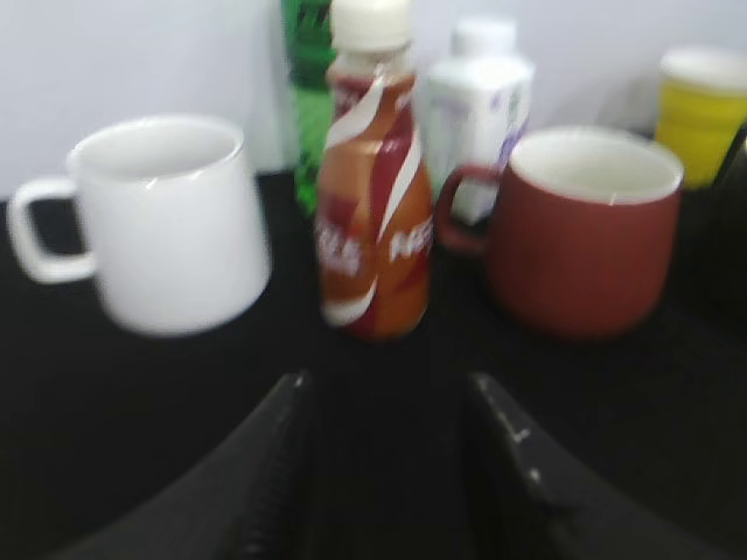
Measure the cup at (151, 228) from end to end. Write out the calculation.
Real size: about 12.1 cm
Edges: (20, 262), (259, 202)
Size in the image = sqrt((259 - 20)^2 + (262 - 202)^2) = 246 px
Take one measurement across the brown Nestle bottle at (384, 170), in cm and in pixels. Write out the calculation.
Real size: about 4.6 cm
Edges: (320, 170), (425, 170)
Size in the image = 425 - 320 = 105 px
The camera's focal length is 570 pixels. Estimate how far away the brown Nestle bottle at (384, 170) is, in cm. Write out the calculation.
Depth = focal length * real size / size in the image = 570 * 4.6 / 105 = 25.0 cm
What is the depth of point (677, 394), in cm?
25.8
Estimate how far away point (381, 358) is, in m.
0.276
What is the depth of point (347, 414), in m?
0.248
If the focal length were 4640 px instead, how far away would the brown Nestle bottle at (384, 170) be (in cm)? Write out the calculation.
Depth = focal length * real size / size in the image = 4640 * 4.6 / 105 = 203.3 cm
